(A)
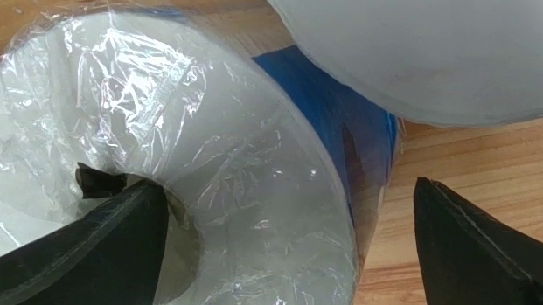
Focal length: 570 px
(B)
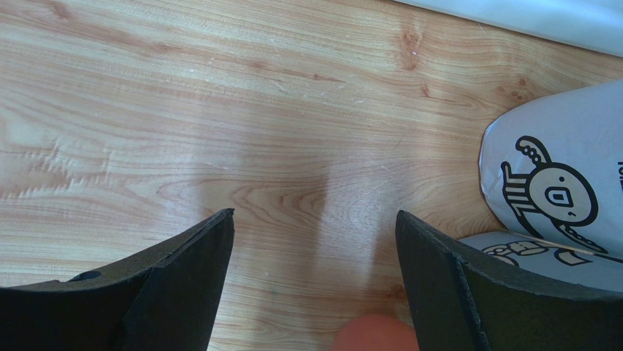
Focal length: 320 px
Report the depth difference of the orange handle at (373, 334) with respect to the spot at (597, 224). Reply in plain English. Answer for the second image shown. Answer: With the spot at (597, 224) set to zero depth, the orange handle at (373, 334) sits at 46mm.
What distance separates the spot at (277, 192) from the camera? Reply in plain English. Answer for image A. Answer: From the look of it, the spot at (277, 192) is 128mm from the camera.
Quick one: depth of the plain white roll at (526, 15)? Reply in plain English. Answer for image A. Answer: Relative to the camera, the plain white roll at (526, 15) sits at a depth of 103mm.
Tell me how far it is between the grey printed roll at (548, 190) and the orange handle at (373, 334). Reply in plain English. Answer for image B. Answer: The segment joining the grey printed roll at (548, 190) and the orange handle at (373, 334) has a length of 134mm.
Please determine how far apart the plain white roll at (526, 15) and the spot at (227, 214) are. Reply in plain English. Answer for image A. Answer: The plain white roll at (526, 15) and the spot at (227, 214) are 76mm apart.
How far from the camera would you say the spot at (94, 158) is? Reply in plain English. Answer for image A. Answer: The spot at (94, 158) lies at roughly 135mm from the camera.
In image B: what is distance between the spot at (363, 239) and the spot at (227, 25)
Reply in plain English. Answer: The real-world distance between the spot at (363, 239) and the spot at (227, 25) is approximately 161mm.
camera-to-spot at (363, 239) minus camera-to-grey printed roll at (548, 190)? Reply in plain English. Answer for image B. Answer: The camera's distance to the spot at (363, 239) is greater than its distance to the grey printed roll at (548, 190) by 43mm.
